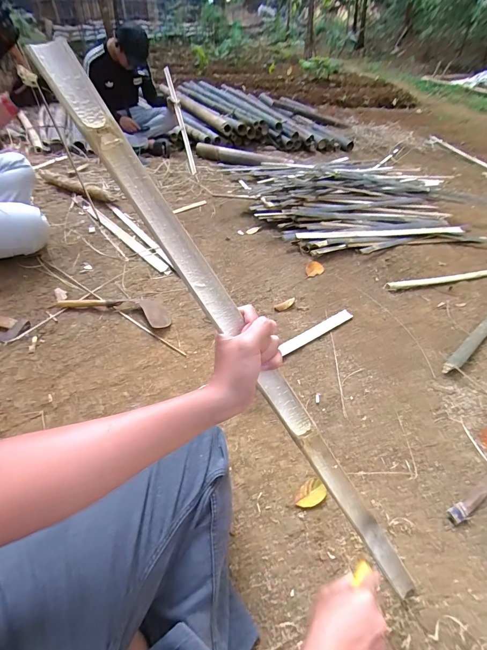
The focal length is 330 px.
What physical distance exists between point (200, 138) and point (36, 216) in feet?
5.549

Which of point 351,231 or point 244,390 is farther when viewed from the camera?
point 351,231

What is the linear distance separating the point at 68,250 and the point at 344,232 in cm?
123.4

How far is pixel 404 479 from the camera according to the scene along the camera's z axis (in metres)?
0.743

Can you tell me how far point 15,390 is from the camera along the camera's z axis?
2.877 feet

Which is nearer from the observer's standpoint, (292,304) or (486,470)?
(486,470)

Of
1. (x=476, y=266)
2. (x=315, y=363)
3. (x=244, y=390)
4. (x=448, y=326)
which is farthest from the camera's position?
(x=476, y=266)

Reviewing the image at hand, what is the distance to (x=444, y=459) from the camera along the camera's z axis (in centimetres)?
78.1

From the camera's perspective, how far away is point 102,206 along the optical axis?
1.740 metres

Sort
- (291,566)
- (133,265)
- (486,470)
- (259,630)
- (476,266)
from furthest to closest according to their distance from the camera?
(476,266), (133,265), (486,470), (291,566), (259,630)

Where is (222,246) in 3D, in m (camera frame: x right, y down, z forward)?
(-0.096, -0.352, 1.481)

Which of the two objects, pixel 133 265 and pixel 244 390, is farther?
pixel 133 265

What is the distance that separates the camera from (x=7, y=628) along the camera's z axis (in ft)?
1.148

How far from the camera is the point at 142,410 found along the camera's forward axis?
354 millimetres

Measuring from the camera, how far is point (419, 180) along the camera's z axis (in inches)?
80.24

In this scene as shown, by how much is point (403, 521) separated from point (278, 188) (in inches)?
62.60

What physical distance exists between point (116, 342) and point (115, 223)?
0.843 meters

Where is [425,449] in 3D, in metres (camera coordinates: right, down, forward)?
(0.444, 0.304, 0.800)

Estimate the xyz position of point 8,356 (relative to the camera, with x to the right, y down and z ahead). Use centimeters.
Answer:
(-68.7, 9.2, 96.1)

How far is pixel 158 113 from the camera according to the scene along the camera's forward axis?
7.629 ft

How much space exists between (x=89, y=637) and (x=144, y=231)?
143.9 cm

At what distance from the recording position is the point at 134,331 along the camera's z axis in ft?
3.496

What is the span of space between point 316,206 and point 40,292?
49.45 inches
